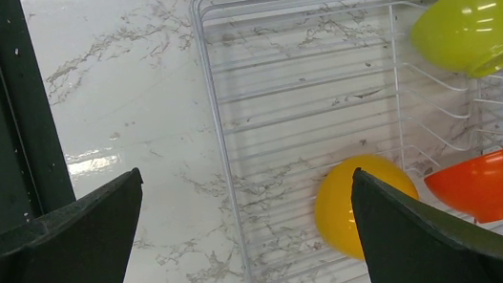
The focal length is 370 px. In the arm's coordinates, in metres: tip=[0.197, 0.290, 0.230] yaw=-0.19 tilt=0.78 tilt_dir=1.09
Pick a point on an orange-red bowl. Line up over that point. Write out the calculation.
Orange-red bowl: pixel (496, 185)
Going straight down, the gripper lands at: (183, 124)
Error right in the image ≈ 0.260 m
Error up in the image ≈ -0.051 m
Image right, in the arm's axes = (cos(yaw), sin(yaw)) = (cos(-0.19), sin(-0.19)) = (0.982, -0.189)
Image up, in the arm's axes = (-sin(yaw), cos(yaw)) = (0.189, 0.982)
Move = error right × image right + error up × image up = 0.260 × (0.982, -0.189) + (-0.051) × (0.189, 0.982) = (0.246, -0.099) m
New position = tip + move = (0.197, 0.290) + (0.246, -0.099) = (0.443, 0.191) m
Length of the move = √(0.246² + (-0.099)²) = 0.265 m
Lined up before moving (within 0.02 m)? 0.265 ≥ 0.02, so no
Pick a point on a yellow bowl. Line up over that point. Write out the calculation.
Yellow bowl: pixel (477, 31)
Going straight down, the gripper lands at: (183, 124)
Error right in the image ≈ 0.233 m
Error up in the image ≈ 0.082 m
Image right, in the arm's axes = (cos(yaw), sin(yaw)) = (cos(-0.19), sin(-0.19)) = (0.982, -0.189)
Image up, in the arm's axes = (-sin(yaw), cos(yaw)) = (0.189, 0.982)
Move = error right × image right + error up × image up = 0.233 × (0.982, -0.189) + 0.082 × (0.189, 0.982) = (0.244, 0.036) m
New position = tip + move = (0.197, 0.290) + (0.244, 0.036) = (0.441, 0.326) m
Length of the move = √(0.244² + 0.036²) = 0.247 m
Lined up before moving (within 0.02 m)? 0.247 ≥ 0.02, so no
